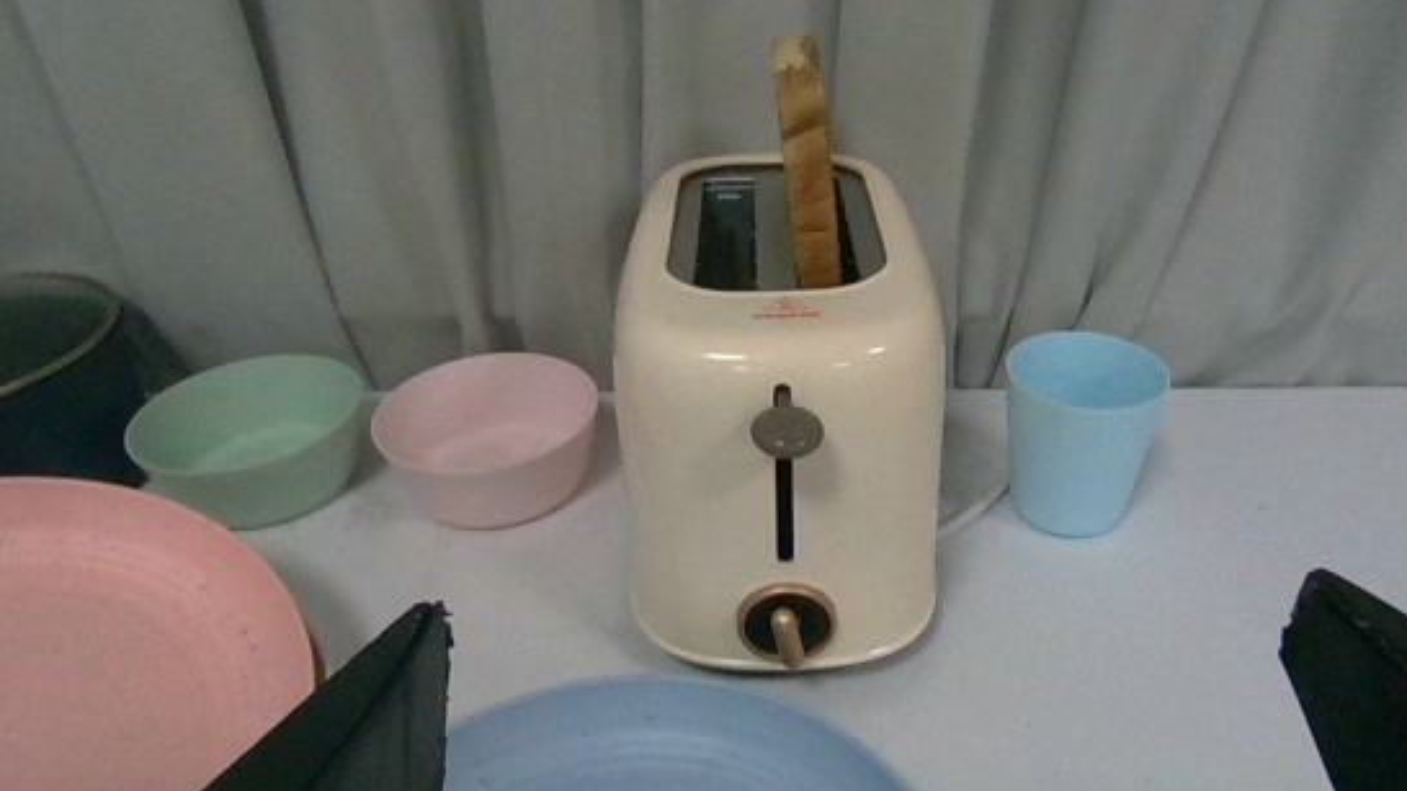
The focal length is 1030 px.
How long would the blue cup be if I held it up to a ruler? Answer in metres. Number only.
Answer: 0.100
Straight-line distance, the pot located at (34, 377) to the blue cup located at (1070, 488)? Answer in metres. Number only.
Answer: 0.499
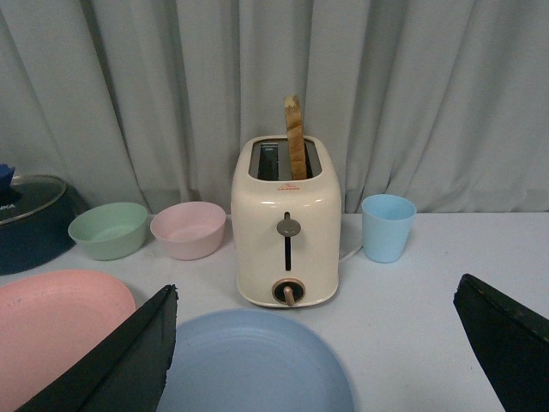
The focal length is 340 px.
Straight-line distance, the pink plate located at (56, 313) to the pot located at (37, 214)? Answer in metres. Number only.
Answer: 0.155
